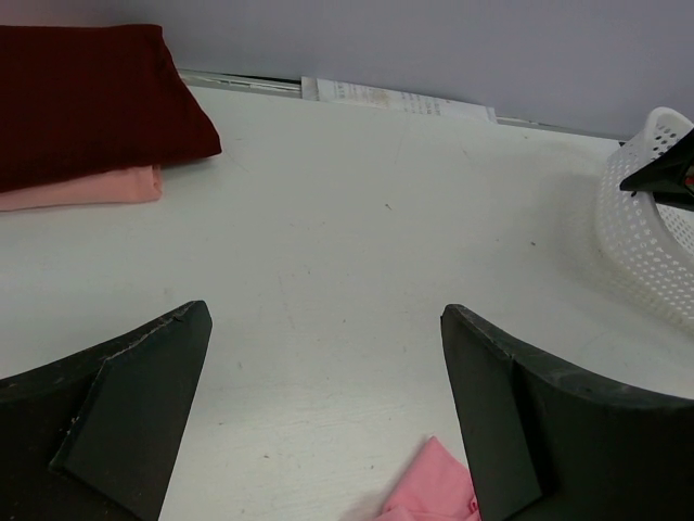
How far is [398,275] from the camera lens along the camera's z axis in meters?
0.479

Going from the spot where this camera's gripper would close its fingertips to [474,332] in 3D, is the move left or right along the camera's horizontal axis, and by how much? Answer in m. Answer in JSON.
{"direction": "right", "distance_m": 0.042}

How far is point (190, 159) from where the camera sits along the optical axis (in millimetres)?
446

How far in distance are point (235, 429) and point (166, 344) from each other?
0.276 meters

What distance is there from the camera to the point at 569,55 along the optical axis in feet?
2.067

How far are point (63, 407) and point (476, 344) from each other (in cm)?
9.3

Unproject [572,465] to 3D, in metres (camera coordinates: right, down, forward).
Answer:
(0.037, 0.032, 0.066)

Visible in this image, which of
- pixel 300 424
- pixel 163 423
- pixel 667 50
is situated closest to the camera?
pixel 163 423

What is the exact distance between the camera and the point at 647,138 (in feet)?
1.648

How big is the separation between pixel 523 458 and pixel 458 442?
1.179 feet

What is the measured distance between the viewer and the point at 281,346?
0.406 m

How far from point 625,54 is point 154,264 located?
72.8 centimetres

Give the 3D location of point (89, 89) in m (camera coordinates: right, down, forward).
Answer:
(-0.249, -0.174, 0.420)

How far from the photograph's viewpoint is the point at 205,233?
0.439 metres

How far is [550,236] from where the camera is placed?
1.894ft

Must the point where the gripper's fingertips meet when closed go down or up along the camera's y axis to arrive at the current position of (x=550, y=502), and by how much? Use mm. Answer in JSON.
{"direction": "down", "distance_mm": 26}

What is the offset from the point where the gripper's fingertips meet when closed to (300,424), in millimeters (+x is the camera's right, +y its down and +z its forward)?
(-28, 125, 228)

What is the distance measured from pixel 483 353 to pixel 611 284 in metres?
0.565

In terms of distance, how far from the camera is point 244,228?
45.4 centimetres

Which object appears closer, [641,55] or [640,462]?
[640,462]

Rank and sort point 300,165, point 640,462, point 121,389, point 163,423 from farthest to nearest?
point 300,165 → point 163,423 → point 121,389 → point 640,462

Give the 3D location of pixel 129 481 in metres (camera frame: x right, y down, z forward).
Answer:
(-0.048, 0.050, 0.096)

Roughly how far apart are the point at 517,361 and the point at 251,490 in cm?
31.9

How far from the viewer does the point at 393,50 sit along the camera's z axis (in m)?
0.586

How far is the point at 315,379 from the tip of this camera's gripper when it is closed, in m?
0.267

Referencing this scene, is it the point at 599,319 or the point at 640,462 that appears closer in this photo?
the point at 640,462

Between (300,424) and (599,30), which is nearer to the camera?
(300,424)
